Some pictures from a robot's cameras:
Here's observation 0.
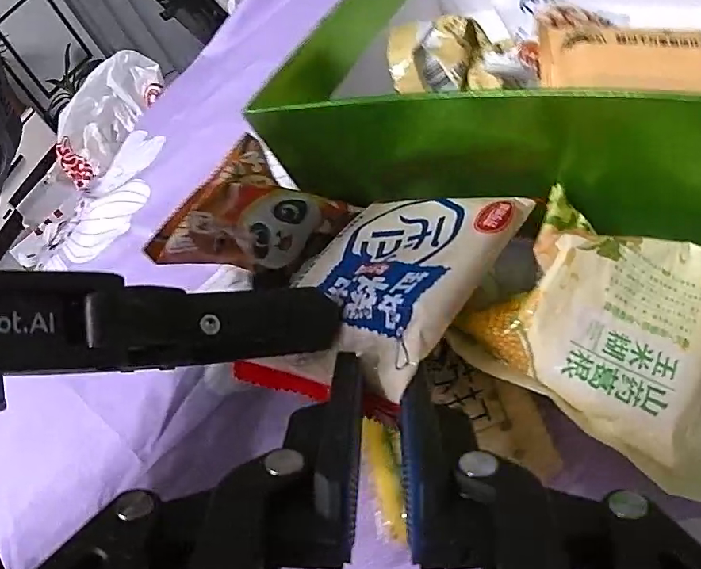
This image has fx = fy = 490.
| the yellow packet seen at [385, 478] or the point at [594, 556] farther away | The yellow packet seen at [385, 478] |
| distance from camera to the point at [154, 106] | 452 millimeters |
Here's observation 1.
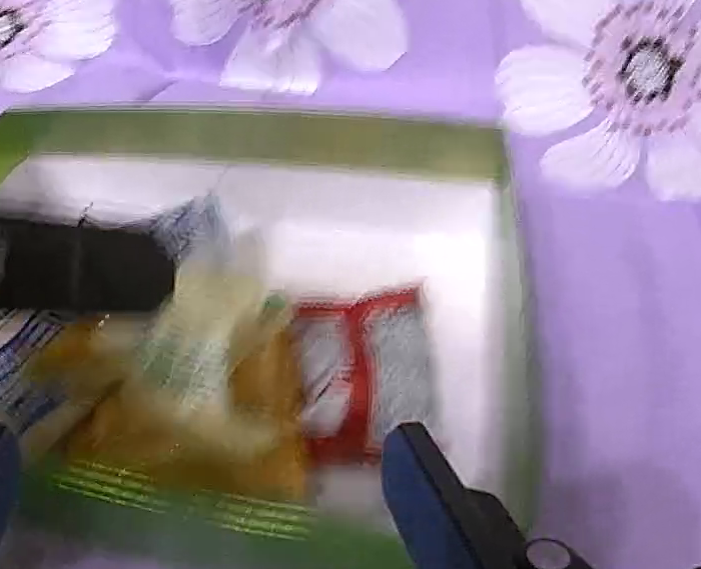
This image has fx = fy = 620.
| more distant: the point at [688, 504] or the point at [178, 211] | The point at [178, 211] |
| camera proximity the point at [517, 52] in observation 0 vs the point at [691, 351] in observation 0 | The point at [691, 351] in observation 0 |
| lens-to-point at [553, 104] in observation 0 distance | 124 millimeters |
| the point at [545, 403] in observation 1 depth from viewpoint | 252 millimeters |
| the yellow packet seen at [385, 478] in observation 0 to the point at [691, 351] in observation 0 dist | 97 millimeters |
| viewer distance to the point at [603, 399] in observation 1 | 252 millimeters |
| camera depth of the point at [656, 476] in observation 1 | 223 millimeters |
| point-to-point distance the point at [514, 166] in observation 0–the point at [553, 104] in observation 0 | 32 millimeters |
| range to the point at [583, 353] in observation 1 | 270 millimeters |
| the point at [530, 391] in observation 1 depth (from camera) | 168 millimeters |
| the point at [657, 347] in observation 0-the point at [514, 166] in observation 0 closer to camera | The point at [657, 347] in observation 0 |
